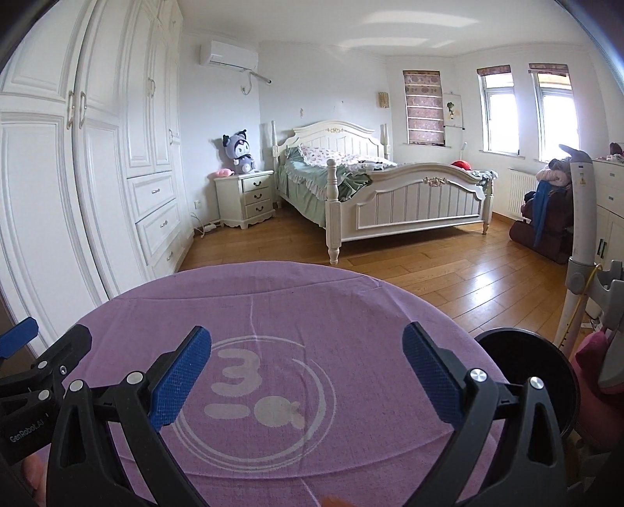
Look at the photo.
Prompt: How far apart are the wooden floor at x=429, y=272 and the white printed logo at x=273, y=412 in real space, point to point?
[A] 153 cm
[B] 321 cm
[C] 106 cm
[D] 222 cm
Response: A

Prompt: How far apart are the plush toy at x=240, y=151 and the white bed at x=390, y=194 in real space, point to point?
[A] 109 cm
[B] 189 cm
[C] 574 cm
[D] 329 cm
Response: B

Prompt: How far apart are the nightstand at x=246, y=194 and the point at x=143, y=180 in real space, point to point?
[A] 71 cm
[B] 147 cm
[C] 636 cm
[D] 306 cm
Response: B

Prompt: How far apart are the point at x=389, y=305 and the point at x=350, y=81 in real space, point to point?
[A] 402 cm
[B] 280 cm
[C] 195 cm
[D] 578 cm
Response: A

